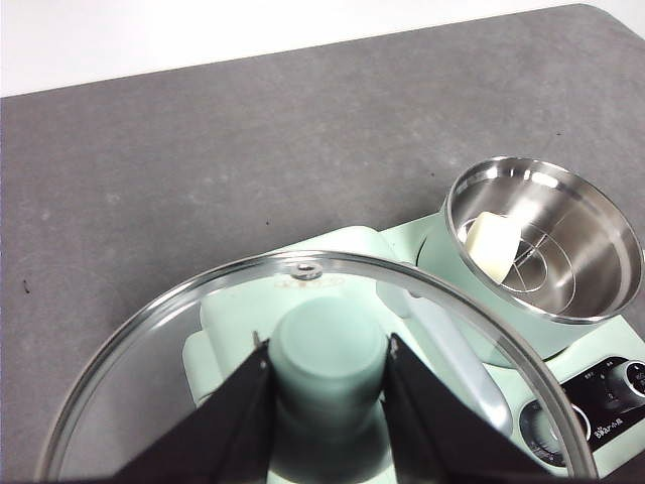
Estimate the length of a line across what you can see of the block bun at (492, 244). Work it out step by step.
Actual size ≈ 4.1 cm
Edges: (467, 232), (515, 256)
Size in pixels = √((515 − 467)² + (256 − 232)²) = 54 px
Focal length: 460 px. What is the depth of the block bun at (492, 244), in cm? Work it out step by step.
Distance from the camera = focal length × actual size ÷ size in pixels = 460 × 4.1 ÷ 54 = 34.9 cm
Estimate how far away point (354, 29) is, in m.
0.714
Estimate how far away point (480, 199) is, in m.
0.400
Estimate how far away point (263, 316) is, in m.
0.180
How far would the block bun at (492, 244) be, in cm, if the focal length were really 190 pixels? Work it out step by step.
Distance from the camera = focal length × actual size ÷ size in pixels = 190 × 4.1 ÷ 54 = 14.4 cm
